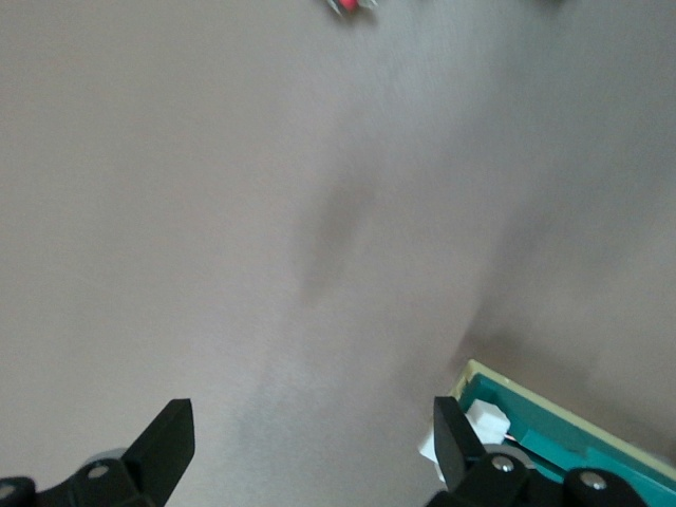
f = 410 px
<question>Let me know whether the switch at (560, 437) is farther from the camera than 3.3 inches.</question>
<answer>Yes.</answer>
<question>Tell me the distance between the camera and the spot at (304, 336). Use inches.</question>
<answer>8.9</answer>
<question>Which sits in front relative to the camera, the spot at (465, 293) or the spot at (21, 410)?</question>
<answer>spot at (465, 293)</answer>
<question>Can you tell if the spot at (285, 435) is closer to the camera than the spot at (449, 146)?</question>
<answer>No.</answer>
<question>What is the distance between the switch at (560, 437) and the spot at (304, 336), measured point to point? Use inches.</question>
<answer>5.1</answer>
<question>Depth reading at the spot at (49, 52)? Use inches.</question>
<answer>8.9</answer>
<question>What is the distance between the camera and the spot at (356, 23)? Use inches.</question>
<answer>7.7</answer>
